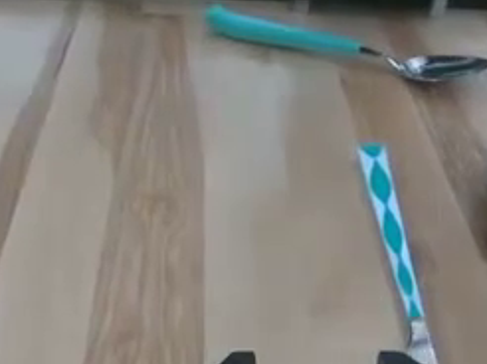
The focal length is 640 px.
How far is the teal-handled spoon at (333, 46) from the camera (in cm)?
42.9
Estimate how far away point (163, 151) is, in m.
0.343
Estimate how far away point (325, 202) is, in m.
0.321
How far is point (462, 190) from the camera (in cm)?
33.6
